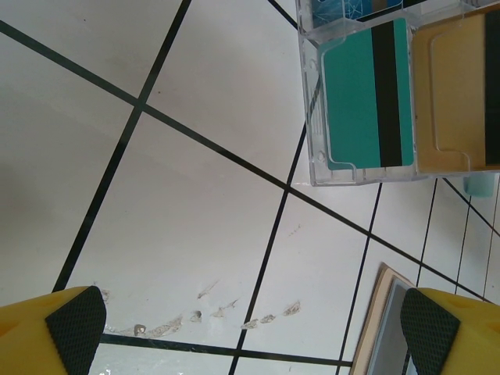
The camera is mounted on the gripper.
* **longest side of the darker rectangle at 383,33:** 8 centimeters
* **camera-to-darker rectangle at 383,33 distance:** 18 centimeters
